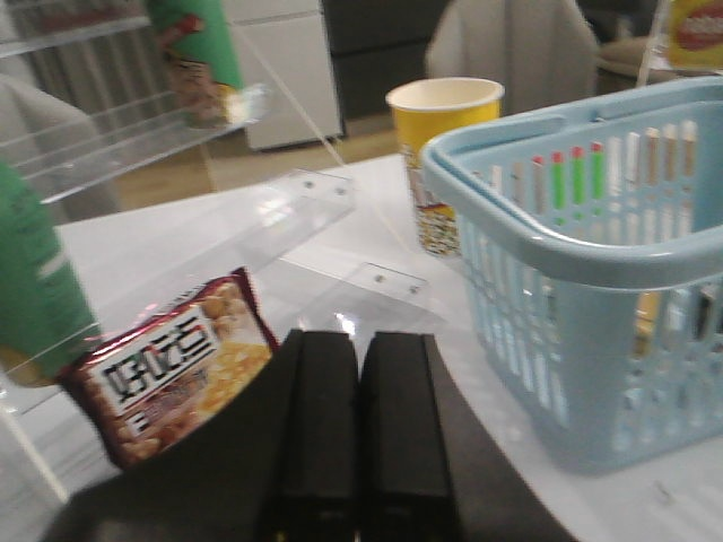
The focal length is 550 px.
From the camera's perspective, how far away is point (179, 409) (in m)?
0.366

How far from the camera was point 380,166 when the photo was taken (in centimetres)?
92.7

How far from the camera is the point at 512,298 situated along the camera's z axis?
1.229 ft

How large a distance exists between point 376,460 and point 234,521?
0.073 ft

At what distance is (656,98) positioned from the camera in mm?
479

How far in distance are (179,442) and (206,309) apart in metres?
0.323

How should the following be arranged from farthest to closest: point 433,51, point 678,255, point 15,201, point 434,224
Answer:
point 433,51 > point 434,224 > point 15,201 > point 678,255

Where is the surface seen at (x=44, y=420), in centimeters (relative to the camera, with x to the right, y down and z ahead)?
(-27.5, 15.1, 48.4)

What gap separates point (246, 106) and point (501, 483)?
1.615ft

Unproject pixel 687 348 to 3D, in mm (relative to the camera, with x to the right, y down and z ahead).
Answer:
(188, 59, 323)

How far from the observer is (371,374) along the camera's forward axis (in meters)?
0.098

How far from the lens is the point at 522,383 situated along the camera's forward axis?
1.355 ft

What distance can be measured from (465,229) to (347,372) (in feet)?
1.074

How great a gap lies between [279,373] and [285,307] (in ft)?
1.659

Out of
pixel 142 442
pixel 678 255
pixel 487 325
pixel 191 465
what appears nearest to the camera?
pixel 191 465

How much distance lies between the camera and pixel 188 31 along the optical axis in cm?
47.0

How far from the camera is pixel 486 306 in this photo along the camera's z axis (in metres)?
0.431

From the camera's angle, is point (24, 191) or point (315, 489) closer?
point (315, 489)

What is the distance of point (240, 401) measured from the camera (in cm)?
8.7

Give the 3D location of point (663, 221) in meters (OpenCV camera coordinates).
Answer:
(0.283, -0.023, 0.525)

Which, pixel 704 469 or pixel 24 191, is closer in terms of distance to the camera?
pixel 24 191

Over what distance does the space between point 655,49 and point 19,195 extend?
0.706m

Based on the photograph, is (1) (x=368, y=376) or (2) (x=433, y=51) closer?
(1) (x=368, y=376)
